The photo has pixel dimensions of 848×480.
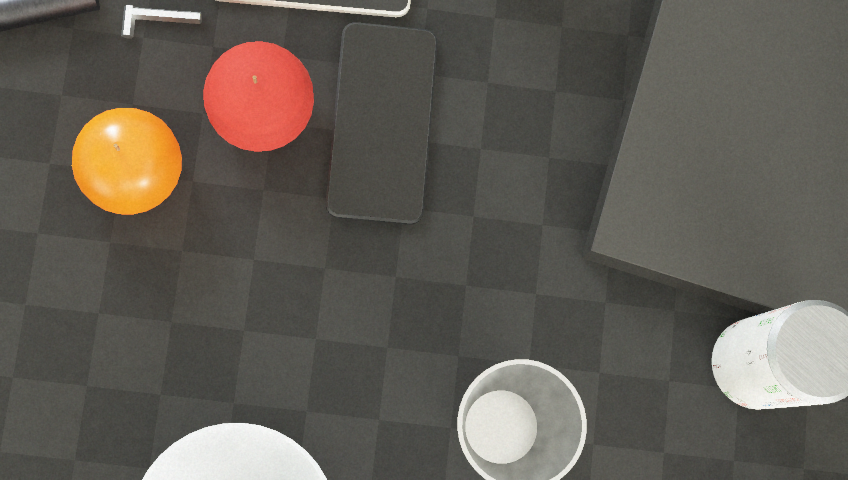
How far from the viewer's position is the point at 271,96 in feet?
2.636

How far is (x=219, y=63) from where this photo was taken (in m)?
0.816

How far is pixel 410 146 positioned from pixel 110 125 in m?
0.213

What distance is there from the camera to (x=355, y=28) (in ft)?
2.886

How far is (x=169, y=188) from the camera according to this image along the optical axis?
81.8cm

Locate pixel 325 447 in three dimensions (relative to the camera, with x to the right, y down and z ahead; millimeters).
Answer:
(-69, 146, 834)

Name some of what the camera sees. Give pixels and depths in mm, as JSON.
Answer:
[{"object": "phone", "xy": [382, 124], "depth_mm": 869}, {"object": "can", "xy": [785, 357], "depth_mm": 744}]

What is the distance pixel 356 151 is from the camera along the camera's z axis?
864 millimetres

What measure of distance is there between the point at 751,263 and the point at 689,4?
7.72 inches

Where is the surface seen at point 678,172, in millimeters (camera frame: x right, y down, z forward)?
(183, -48, 850)

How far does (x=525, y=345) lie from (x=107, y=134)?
327mm

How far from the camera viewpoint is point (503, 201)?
0.874m

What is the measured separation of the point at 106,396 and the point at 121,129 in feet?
0.617

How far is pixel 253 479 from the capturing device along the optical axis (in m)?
0.823

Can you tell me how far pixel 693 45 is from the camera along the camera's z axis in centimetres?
86.8
